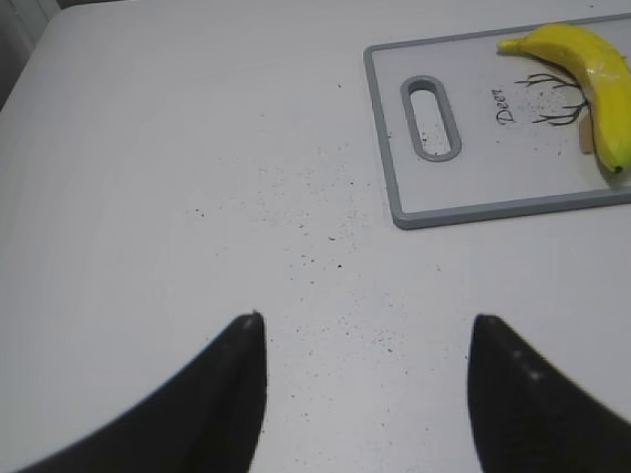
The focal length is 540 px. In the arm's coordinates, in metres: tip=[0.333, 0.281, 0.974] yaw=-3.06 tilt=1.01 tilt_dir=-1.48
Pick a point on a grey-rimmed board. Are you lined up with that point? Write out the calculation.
Grey-rimmed board: pixel (520, 163)
Where the gripper would land if it went straight down: below the picture
Gap right in the picture ≈ 0.122 m
Gap up in the picture ≈ 0.249 m
Picture right, in the arm's axes = (cos(yaw), sin(yaw)) = (cos(-3.06), sin(-3.06)) = (-0.997, -0.082)
Picture up, in the arm's axes = (-sin(yaw), cos(yaw)) = (0.082, -0.997)
Move = gap right * picture right + gap up * picture up = 0.122 * (-0.997, -0.082) + 0.249 * (0.082, -0.997) = (-0.101, -0.258) m
New position = tip + move = (0.333, 0.281) + (-0.101, -0.258) = (0.232, 0.023) m
Length of the move = sqrt((-0.101)^2 + (-0.258)^2) = 0.277 m
Lined up (within 0.02 m)? 0.277 >= 0.02, so no
